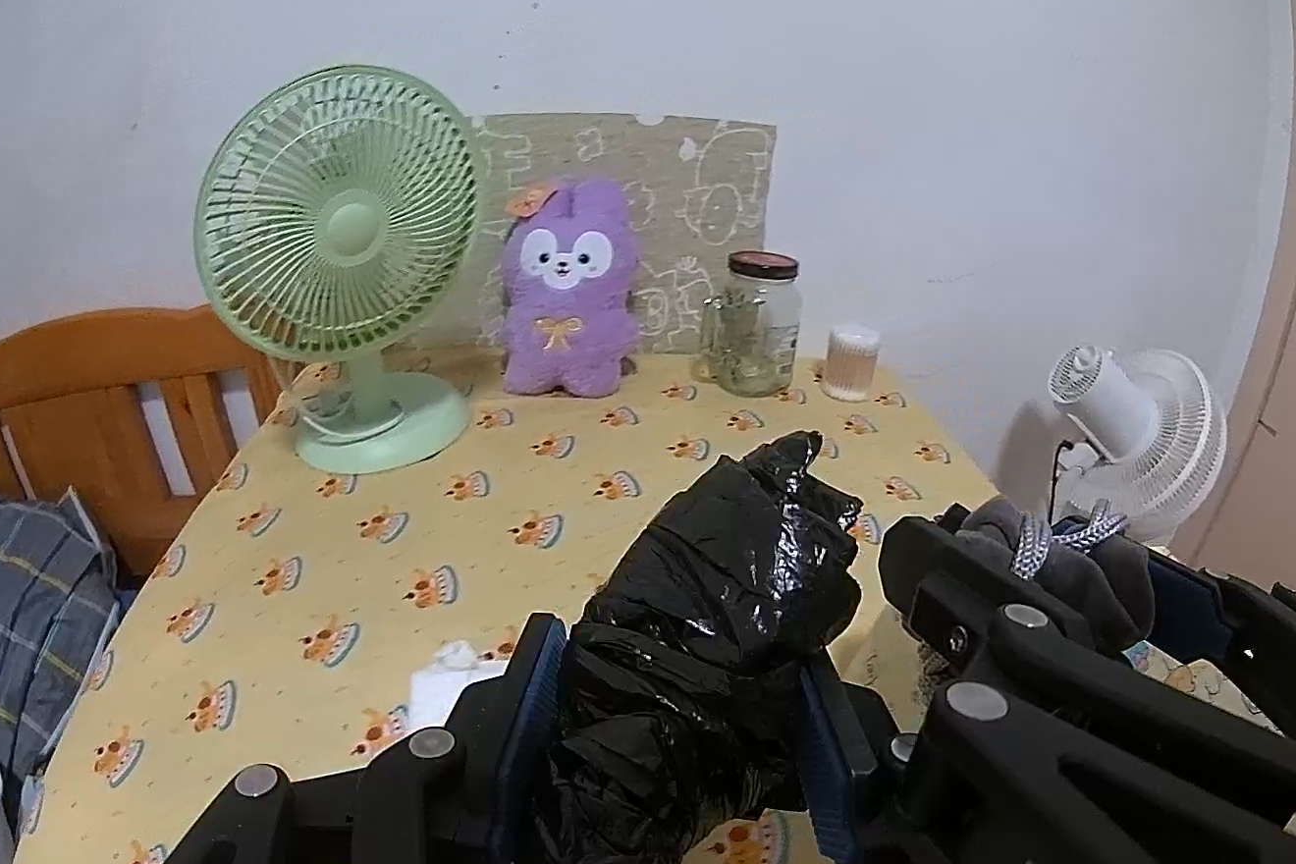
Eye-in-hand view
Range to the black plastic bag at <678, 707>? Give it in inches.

The camera is 3.5 inches from the black plastic bag at <678, 707>.

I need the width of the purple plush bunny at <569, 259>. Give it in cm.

Something like 12.2 centimeters.

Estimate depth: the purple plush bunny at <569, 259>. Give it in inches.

Around 21.7 inches.

